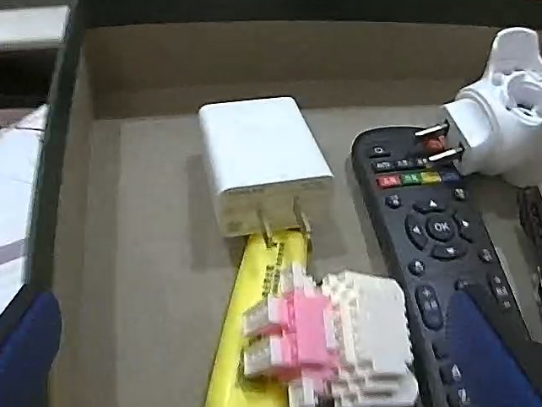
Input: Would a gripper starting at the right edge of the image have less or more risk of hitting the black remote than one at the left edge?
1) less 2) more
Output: 2)
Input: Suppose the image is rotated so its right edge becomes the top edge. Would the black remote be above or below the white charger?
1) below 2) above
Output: 2)
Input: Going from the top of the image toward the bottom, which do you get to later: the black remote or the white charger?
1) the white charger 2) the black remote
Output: 2)
